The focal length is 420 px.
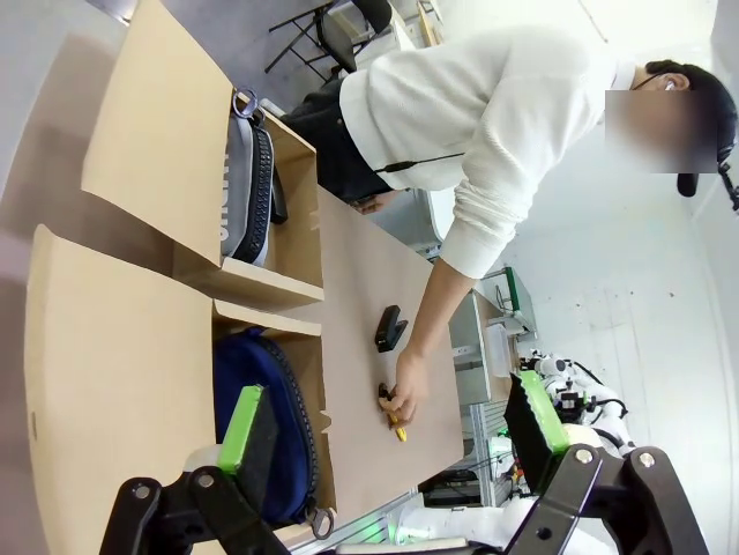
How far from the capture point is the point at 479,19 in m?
2.279

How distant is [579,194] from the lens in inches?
113.92

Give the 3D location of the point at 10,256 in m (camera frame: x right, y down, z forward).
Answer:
(-0.314, -0.024, 0.269)

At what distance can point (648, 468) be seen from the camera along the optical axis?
7.9cm

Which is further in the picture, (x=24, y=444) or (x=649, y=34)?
(x=649, y=34)

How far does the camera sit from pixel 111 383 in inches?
9.34

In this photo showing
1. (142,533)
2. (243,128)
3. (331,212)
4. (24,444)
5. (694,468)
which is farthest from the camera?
(694,468)

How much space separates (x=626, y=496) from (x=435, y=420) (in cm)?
99.1

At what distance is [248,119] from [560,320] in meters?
3.168

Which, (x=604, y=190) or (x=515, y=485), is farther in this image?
(x=604, y=190)

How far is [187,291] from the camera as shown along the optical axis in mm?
342

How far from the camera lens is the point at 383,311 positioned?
89.3 cm

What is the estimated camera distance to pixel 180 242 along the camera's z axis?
0.338 metres

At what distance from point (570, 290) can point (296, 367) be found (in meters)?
3.110

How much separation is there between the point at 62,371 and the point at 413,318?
88.4 cm

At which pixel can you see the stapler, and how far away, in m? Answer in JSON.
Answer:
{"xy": [387, 330], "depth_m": 0.846}

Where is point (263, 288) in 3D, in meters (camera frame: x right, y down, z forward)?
(-0.119, 0.005, 0.459)

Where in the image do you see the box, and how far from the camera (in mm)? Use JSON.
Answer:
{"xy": [268, 320], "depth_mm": 448}

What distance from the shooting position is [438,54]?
0.714 metres
